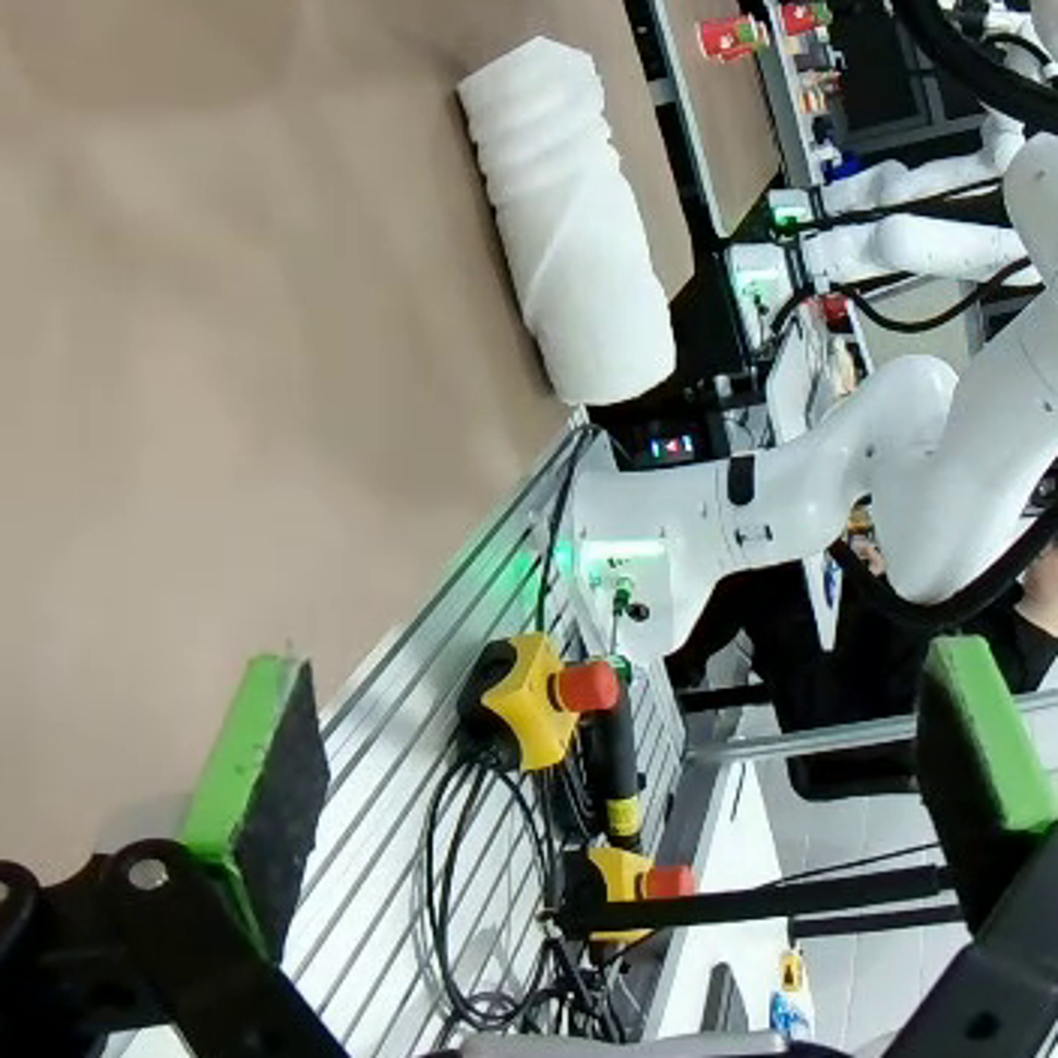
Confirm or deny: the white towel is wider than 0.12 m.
No.
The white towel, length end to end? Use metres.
Around 0.207 m.
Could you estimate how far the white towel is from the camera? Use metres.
Around 0.608 m.
